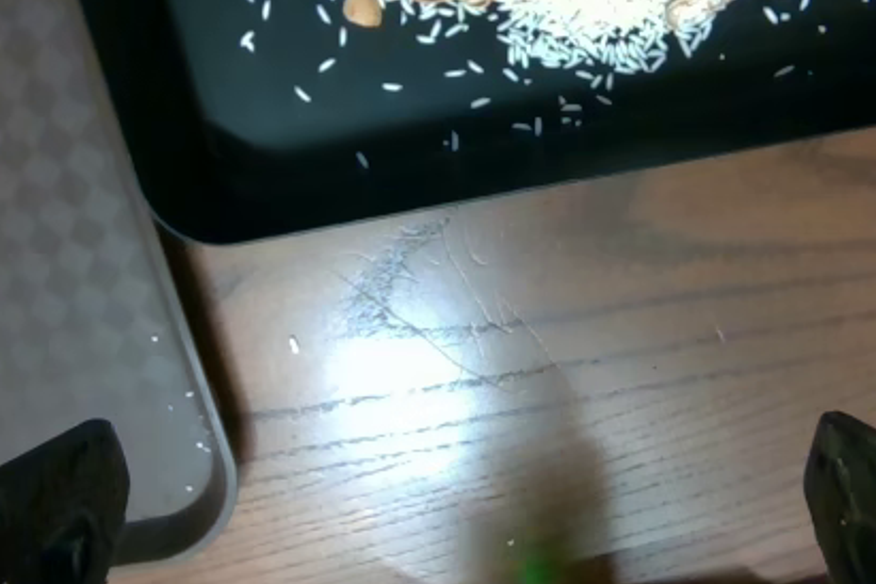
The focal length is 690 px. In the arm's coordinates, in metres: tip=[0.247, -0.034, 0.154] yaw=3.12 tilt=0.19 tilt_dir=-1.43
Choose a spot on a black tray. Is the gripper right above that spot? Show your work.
Black tray: at (252, 173)
Where the gripper would land: (468, 209)
Gap right in the image ~ -0.080 m
Gap up in the image ~ 0.013 m
Image right, in the arm's axes = (cos(yaw), sin(yaw)) = (cos(3.12), sin(3.12)) = (-1.000, 0.022)
Image up, in the arm's axes = (-sin(yaw), cos(yaw)) = (-0.022, -1.000)
Move = gap right * image right + gap up * image up = -0.080 * (-1.000, 0.022) + 0.013 * (-0.022, -1.000) = (0.080, -0.015) m
New position = tip + move = (0.247, -0.034) + (0.080, -0.015) = (0.327, -0.049) m
Distance to move = sqrt(0.080**2 + (-0.015)**2) = 0.081 m
Lined up (within 0.02 m)? 0.081 >= 0.02, so no
